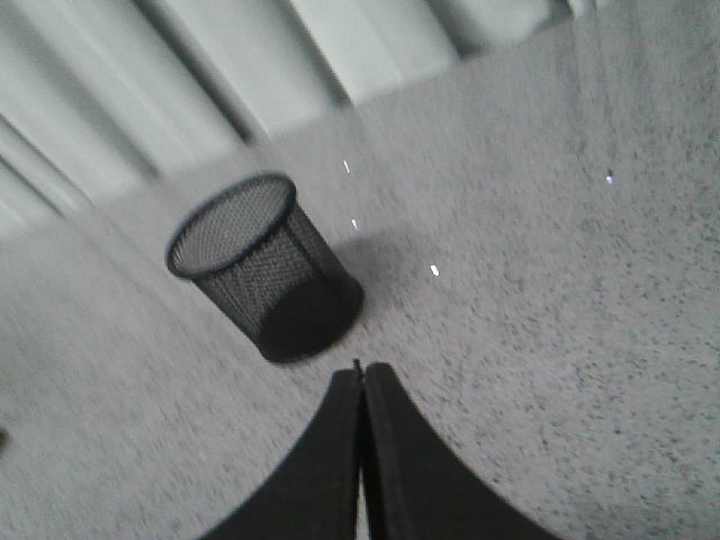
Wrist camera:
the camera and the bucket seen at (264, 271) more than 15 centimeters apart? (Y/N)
Y
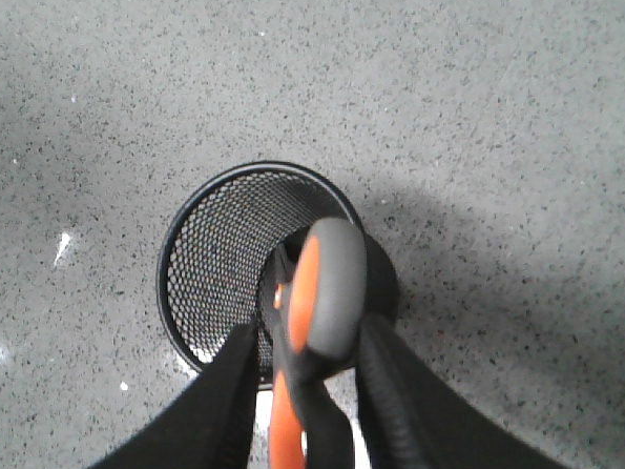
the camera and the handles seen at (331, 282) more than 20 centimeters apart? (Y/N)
N
